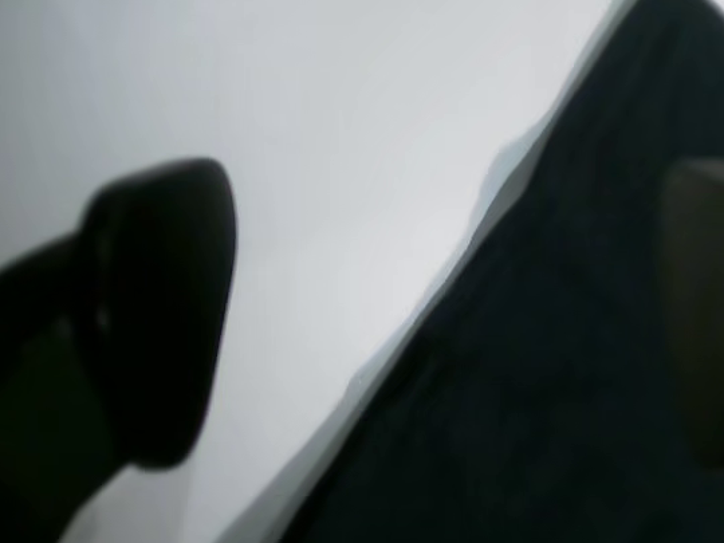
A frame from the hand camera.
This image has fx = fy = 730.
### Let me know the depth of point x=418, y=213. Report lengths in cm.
roughly 26.2 centimetres

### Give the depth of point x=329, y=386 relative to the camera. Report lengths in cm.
roughly 25.2 centimetres

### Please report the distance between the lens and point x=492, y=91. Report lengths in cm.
roughly 26.8 centimetres

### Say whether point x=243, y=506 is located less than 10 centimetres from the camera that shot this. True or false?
false

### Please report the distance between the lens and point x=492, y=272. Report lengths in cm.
roughly 26.1 centimetres

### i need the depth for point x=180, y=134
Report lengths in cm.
roughly 24.2 centimetres

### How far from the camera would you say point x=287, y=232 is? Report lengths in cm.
roughly 25.2 centimetres

